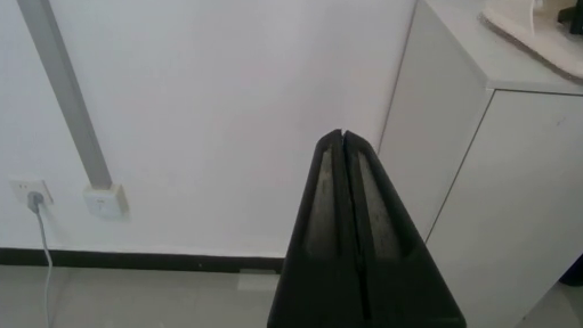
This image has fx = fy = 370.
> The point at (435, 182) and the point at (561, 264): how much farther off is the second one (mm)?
The camera's distance to the point at (561, 264) is greater than its distance to the point at (435, 182) by 86 mm.
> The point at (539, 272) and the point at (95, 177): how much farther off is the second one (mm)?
The camera's distance to the point at (95, 177) is greater than its distance to the point at (539, 272) by 149 mm.
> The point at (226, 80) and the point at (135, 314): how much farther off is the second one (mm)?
The camera's distance to the point at (135, 314) is greater than its distance to the point at (226, 80) by 207 mm.
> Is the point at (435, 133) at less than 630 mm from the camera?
Yes.
